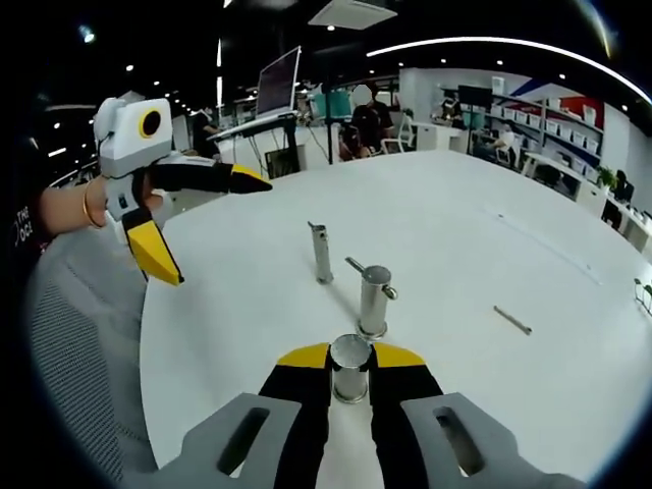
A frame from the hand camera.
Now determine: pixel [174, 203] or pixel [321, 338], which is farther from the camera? pixel [174, 203]
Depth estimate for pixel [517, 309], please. approximately 16.6 cm
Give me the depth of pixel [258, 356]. approximately 15.5 cm
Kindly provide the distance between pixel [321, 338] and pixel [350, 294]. approximately 5.6 cm
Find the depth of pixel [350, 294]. approximately 20.9 cm
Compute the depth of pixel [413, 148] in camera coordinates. approximately 326.1 cm
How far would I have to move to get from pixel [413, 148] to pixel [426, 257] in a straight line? approximately 365.4 cm
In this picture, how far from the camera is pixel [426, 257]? approximately 24.9 cm
